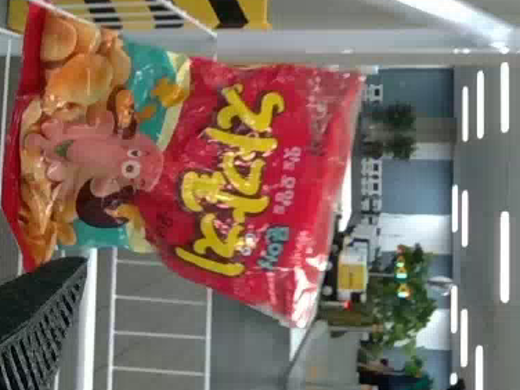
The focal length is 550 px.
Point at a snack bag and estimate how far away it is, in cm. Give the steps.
Pixel: (202, 163)
Endpoints: (8, 133), (333, 201)
Apparent size = sqrt((333 - 8)^2 + (201 - 133)^2) = 332 px
Actual size: about 20.3 cm
Depth = focal length * actual size / apparent size = 550 * 20.3 / 332 = 33.6 cm
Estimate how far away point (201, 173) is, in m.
0.33
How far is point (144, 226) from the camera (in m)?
0.35
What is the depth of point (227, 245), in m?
0.33
